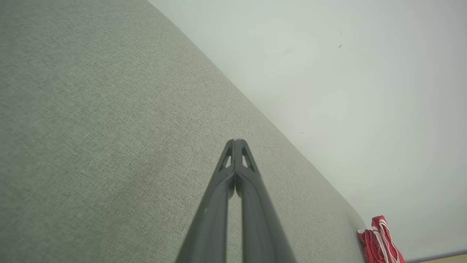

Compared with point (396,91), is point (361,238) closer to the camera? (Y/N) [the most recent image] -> Y
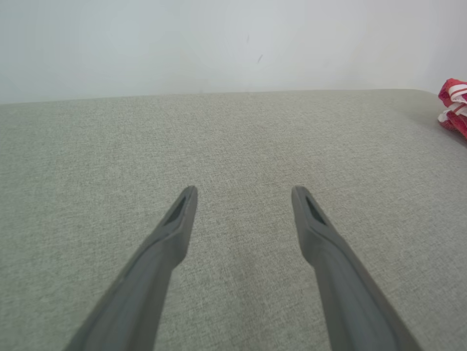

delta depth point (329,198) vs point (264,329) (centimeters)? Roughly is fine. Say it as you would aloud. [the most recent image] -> seven centimetres
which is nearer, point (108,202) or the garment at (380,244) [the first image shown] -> point (108,202)
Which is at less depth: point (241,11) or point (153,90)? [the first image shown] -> point (153,90)
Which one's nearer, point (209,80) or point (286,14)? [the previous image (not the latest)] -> point (209,80)
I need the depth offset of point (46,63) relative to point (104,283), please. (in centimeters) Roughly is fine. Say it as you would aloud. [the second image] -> twenty-three centimetres
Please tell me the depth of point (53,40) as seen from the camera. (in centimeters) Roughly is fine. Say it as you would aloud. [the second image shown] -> thirty-four centimetres
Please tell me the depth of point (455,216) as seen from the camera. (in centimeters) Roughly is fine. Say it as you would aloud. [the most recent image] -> twenty centimetres
